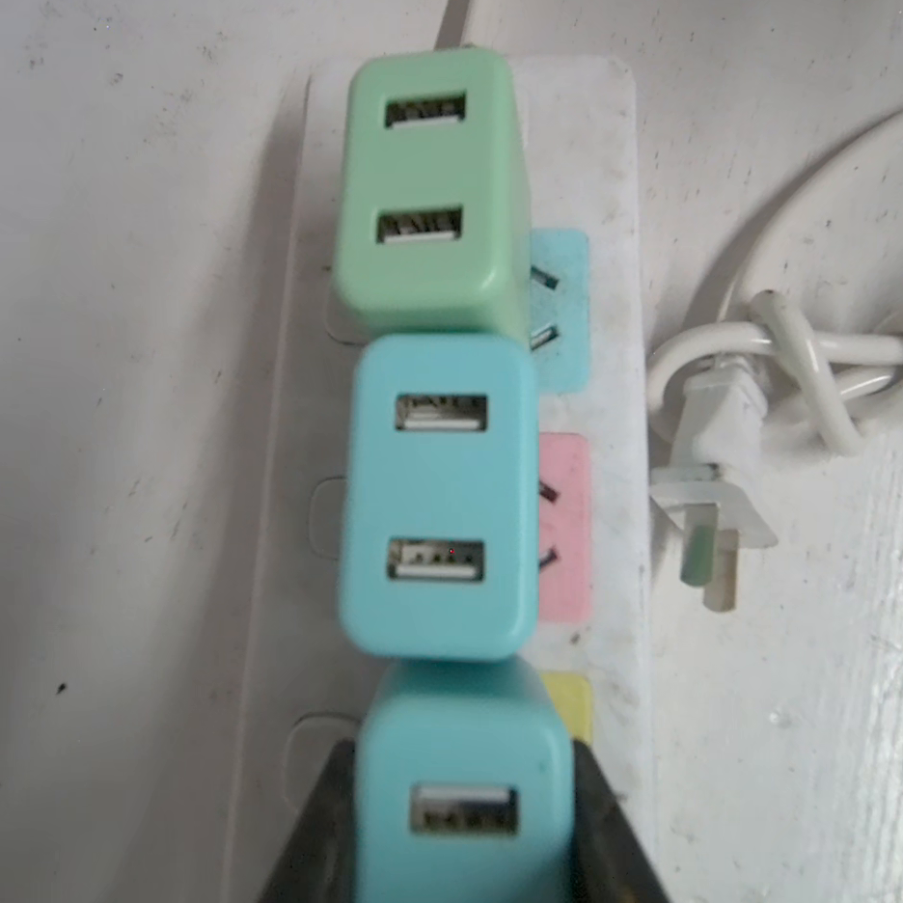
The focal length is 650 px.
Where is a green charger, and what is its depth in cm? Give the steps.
Position in the image: (433, 249)
Endpoints: (430, 52), (432, 331)
Apparent size = √((432 - 430)² + (331 - 52)²) = 279 px
Actual size ≈ 4.1 cm
Distance = focal length × actual size / apparent size = 650 × 4.1 / 279 = 9.6 cm
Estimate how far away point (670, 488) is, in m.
0.130
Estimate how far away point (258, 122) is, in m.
0.189
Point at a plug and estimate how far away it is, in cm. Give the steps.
Position in the image: (465, 743)
Endpoints: (355, 824), (572, 824)
Apparent size = 572 - 355 = 217 px
Actual size ≈ 2.5 cm
Distance = focal length × actual size / apparent size = 650 × 2.5 / 217 = 7.5 cm
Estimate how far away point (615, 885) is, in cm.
6.7
